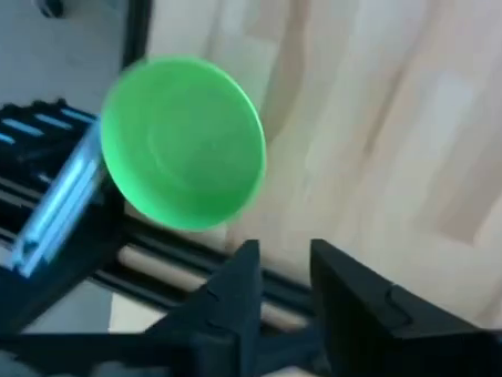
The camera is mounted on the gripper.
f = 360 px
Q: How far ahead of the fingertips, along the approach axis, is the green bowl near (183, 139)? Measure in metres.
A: 0.184
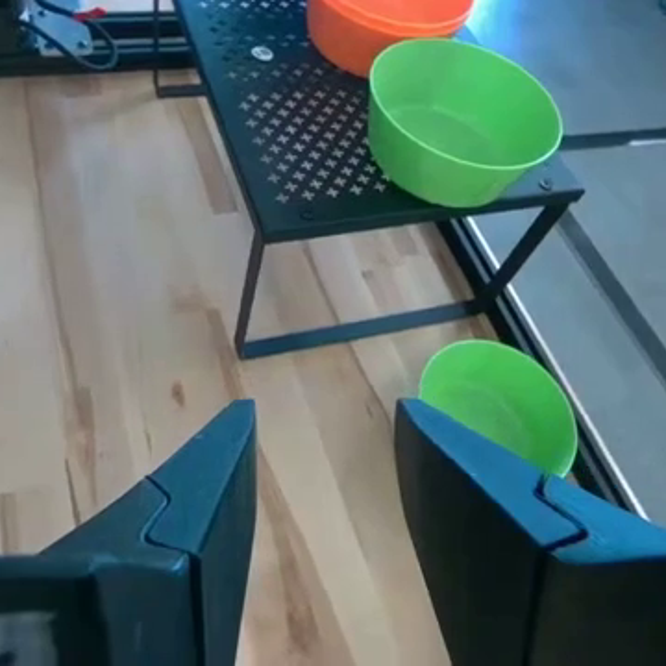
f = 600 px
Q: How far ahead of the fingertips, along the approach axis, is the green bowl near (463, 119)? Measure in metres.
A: 0.339
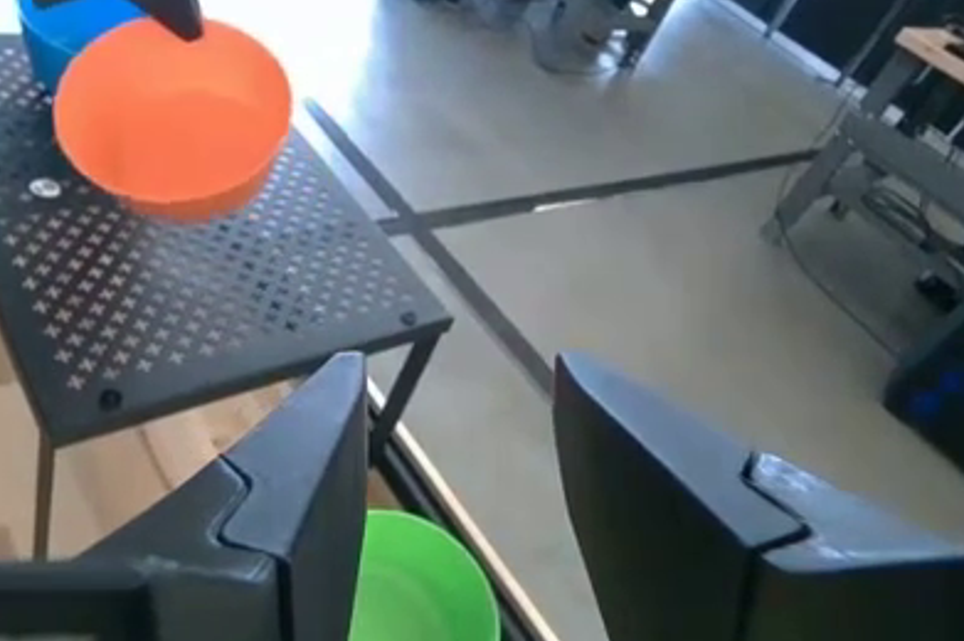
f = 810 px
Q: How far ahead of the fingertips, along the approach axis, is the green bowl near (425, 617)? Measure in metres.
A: 0.282
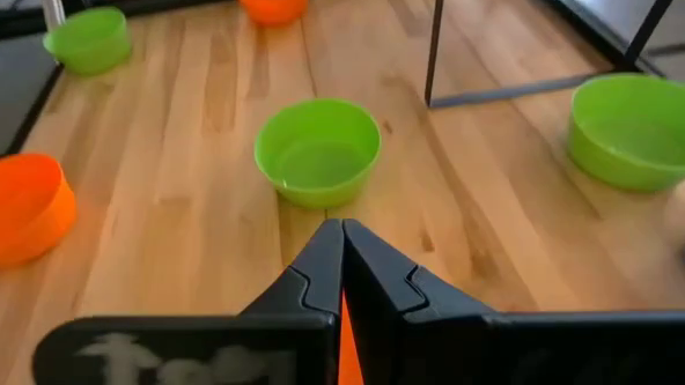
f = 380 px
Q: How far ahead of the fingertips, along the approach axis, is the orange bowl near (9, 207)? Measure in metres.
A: 0.256
